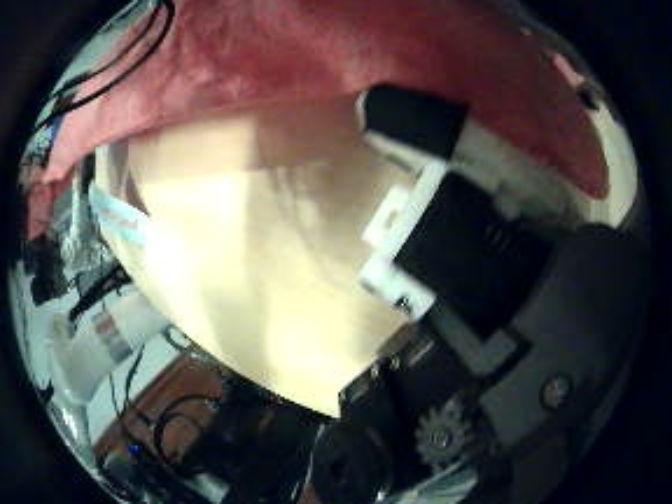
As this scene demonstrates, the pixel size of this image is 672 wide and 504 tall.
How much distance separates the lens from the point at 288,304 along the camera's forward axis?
0.090m

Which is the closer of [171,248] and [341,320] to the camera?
[341,320]

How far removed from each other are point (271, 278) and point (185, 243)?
0.250 feet

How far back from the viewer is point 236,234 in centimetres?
8.2

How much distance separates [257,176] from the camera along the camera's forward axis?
68mm

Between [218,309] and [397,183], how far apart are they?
5.60 inches

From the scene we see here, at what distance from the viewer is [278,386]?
14.0 cm

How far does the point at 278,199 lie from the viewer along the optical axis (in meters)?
0.070

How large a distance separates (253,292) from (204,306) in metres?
0.071

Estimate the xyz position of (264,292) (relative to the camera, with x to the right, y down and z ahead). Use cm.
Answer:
(-3.9, 2.3, 9.2)

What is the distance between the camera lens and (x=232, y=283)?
0.320ft

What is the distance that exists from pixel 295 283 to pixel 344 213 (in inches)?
1.65

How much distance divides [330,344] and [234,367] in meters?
0.146

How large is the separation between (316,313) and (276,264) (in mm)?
32

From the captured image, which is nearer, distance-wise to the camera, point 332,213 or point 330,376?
point 332,213

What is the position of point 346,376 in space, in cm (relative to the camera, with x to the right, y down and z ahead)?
(0.8, 8.5, 10.4)

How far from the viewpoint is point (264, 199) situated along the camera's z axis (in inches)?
2.81

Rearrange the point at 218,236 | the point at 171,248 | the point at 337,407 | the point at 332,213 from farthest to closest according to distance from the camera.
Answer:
the point at 337,407, the point at 171,248, the point at 218,236, the point at 332,213

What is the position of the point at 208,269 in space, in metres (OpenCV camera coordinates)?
(-0.084, 0.011, 0.100)

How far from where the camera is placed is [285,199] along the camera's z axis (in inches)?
2.71

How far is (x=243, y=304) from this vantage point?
10.2 centimetres

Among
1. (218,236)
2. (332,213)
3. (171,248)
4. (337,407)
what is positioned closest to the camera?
(332,213)

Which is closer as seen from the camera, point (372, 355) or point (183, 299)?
point (372, 355)
